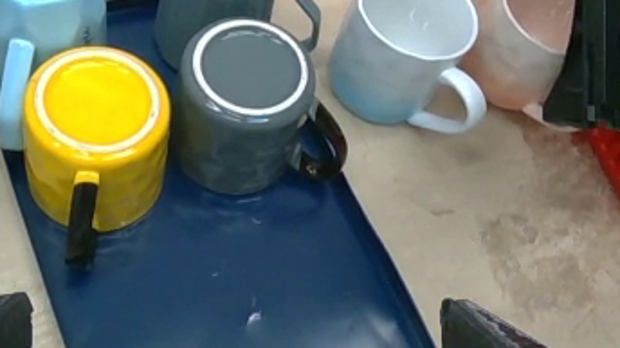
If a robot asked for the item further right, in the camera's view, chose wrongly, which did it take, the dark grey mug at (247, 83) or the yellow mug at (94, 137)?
the yellow mug
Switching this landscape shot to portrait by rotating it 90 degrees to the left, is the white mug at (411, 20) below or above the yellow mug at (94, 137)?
above
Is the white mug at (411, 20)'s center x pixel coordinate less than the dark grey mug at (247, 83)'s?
no
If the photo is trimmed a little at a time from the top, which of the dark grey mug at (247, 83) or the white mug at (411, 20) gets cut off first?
the white mug
